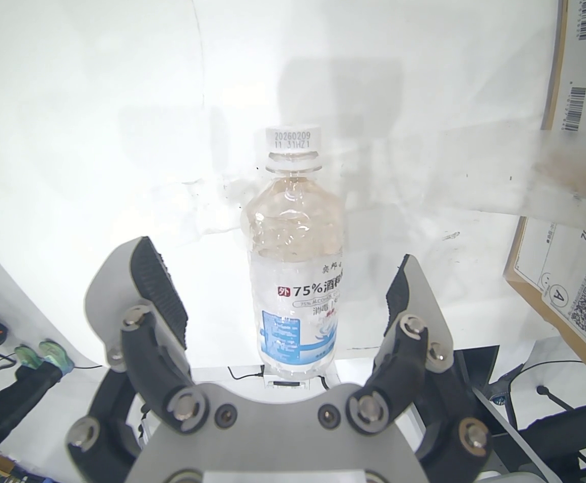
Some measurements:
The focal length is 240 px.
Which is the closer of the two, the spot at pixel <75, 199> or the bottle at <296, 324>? bottle at <296, 324>
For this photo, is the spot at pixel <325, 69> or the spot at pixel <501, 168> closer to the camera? spot at pixel <325, 69>
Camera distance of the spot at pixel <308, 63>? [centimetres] 13.9
